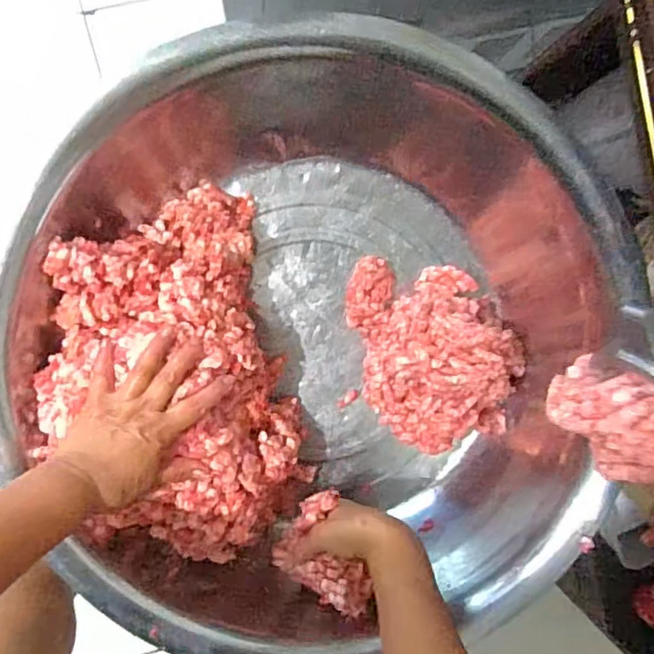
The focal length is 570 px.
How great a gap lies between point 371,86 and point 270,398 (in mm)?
361

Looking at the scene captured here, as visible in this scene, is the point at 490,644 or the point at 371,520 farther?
the point at 490,644

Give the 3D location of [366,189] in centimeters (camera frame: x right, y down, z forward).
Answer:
(4.5, -15.5, 64.7)

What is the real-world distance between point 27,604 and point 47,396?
22.4 cm

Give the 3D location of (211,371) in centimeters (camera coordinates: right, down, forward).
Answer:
(-10.9, 4.2, 53.8)

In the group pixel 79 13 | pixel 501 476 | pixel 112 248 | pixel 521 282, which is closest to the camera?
pixel 112 248

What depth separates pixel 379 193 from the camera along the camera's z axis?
2.120 ft

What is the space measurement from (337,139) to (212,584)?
1.716 feet

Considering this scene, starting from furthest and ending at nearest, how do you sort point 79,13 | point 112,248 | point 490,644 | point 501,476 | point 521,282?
point 490,644, point 79,13, point 521,282, point 501,476, point 112,248

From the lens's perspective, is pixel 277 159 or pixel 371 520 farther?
pixel 277 159

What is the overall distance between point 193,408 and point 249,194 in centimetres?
25.5

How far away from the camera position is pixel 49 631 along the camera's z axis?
0.57 meters

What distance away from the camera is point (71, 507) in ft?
1.41

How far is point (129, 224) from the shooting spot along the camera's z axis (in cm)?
62.5

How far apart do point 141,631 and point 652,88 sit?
2.040ft

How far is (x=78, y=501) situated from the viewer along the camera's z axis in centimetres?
43.5

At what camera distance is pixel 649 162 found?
0.42 metres

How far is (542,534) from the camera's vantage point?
1.848 ft

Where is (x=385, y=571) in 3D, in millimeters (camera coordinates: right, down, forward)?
(50, 208, 481)

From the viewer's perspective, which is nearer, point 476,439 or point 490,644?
point 476,439

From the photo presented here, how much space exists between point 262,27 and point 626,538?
0.69 meters

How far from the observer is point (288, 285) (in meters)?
0.66

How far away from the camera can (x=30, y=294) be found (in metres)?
0.55
